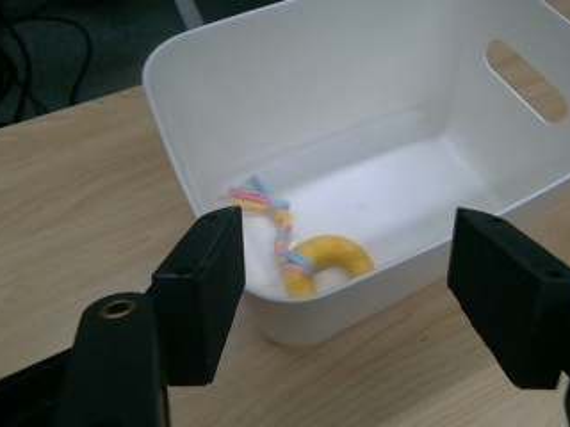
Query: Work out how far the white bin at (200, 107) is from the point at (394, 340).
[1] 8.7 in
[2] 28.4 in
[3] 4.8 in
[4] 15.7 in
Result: 1
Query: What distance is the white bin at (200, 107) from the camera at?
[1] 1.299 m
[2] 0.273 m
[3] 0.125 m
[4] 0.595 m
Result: 2
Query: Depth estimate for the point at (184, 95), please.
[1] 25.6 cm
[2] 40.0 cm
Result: 1
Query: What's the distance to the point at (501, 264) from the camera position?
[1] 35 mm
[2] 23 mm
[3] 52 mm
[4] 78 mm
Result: 4
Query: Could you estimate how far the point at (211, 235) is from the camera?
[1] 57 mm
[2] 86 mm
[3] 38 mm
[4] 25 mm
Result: 2
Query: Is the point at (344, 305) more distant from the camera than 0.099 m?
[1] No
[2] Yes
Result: 2
